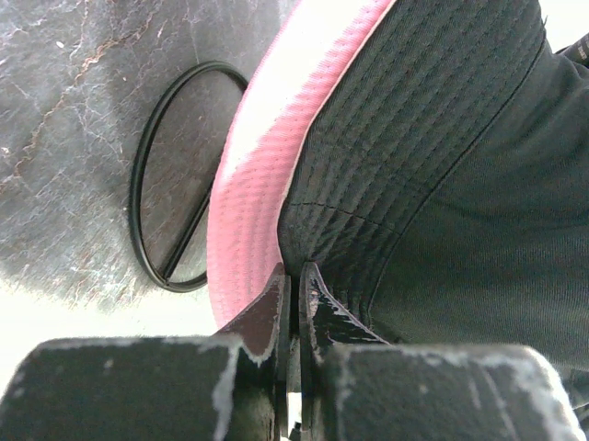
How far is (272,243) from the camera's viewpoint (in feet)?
0.473

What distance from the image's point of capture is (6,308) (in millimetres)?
123

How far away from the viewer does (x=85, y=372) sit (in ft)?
0.105

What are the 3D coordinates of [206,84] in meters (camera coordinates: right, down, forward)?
(-0.053, -0.076, 0.201)

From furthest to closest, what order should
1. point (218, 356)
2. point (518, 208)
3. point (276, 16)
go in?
point (276, 16) → point (518, 208) → point (218, 356)

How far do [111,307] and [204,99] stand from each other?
0.395 feet

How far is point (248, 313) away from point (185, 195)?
0.134 m

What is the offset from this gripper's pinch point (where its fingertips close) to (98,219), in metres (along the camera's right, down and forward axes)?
(-0.083, -0.019, 0.002)

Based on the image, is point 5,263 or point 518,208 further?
point 518,208

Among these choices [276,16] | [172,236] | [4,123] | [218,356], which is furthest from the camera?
[276,16]

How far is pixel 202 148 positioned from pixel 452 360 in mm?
201

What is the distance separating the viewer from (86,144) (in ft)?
0.451

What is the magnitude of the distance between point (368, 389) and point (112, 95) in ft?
0.502

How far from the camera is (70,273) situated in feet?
0.474

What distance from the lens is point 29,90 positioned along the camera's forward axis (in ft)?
0.371

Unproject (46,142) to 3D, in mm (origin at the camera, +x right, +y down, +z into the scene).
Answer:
(-87, -26, 122)

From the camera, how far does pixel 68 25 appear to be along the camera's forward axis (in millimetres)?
120

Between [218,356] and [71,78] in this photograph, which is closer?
[218,356]

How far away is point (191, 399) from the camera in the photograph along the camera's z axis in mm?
31

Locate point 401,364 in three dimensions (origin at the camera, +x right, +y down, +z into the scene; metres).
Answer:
(0.009, 0.013, 0.033)

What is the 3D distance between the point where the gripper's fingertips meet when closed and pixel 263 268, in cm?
1.3

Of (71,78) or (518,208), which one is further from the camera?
(518,208)

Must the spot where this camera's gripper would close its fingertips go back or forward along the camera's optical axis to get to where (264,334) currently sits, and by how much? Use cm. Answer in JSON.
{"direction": "back", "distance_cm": 7.3}

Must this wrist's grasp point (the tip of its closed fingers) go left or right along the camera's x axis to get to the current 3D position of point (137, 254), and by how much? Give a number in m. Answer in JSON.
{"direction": "left", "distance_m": 0.080}

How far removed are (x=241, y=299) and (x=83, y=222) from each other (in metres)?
0.071

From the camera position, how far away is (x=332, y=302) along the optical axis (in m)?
0.099

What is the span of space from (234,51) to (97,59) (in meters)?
0.103
